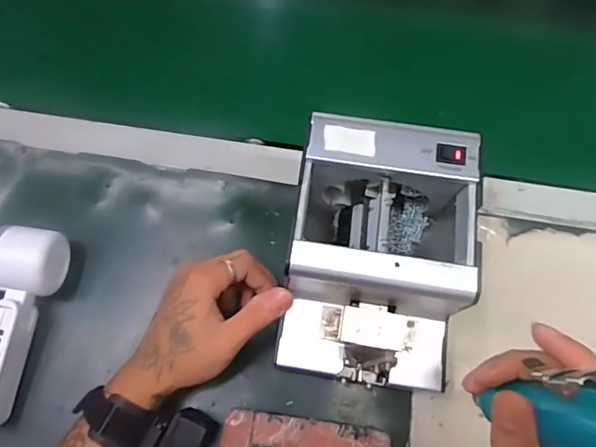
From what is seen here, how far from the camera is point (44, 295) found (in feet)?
1.406

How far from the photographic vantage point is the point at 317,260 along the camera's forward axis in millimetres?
330

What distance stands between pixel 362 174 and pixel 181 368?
20.3cm

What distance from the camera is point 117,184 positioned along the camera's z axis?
481mm

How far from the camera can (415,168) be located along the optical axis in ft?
1.154

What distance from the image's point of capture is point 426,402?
440 millimetres

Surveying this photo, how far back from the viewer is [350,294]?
1.263ft

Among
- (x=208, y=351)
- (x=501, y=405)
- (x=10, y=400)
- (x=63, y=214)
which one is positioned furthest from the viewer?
(x=63, y=214)

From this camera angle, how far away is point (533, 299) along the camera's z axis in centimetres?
47.6

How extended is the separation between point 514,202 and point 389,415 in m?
0.239

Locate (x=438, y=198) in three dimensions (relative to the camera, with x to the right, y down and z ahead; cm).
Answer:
(10.8, -2.0, 38.6)

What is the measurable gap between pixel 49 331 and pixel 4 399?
6.5 cm

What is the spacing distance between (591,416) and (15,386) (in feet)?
1.371

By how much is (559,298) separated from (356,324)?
0.752 feet

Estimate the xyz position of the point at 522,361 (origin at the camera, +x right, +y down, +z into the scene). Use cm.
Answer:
(12.9, 7.9, 29.4)

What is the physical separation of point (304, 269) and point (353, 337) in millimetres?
70

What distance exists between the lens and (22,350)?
419mm

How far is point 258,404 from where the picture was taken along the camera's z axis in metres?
0.434

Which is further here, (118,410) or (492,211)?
(492,211)

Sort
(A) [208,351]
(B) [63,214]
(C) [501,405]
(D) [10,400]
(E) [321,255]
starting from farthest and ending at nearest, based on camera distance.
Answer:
(B) [63,214] > (D) [10,400] > (A) [208,351] > (E) [321,255] > (C) [501,405]

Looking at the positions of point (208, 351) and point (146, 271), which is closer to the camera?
point (208, 351)

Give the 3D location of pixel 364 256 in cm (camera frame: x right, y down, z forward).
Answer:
(4.4, 2.2, 33.1)
